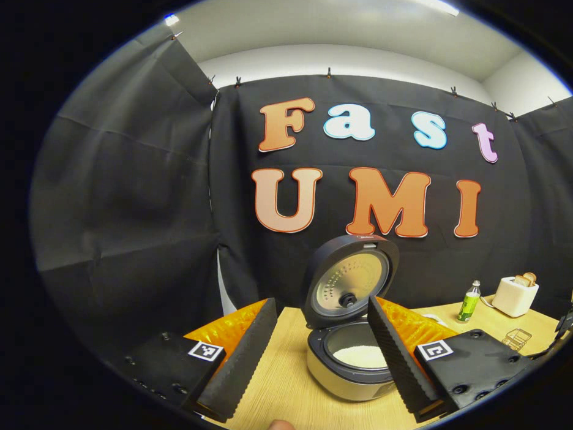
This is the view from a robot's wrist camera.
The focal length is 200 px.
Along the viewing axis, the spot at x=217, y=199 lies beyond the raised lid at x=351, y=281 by 55.9cm.
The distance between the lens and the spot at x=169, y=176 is 67.5cm.
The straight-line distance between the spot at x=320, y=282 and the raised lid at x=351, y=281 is 7.9cm.
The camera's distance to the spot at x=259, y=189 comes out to 87.7cm.
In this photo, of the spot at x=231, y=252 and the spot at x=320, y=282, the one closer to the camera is the spot at x=320, y=282.
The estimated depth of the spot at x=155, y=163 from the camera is 59.1cm.
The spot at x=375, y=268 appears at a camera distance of 38.4cm.
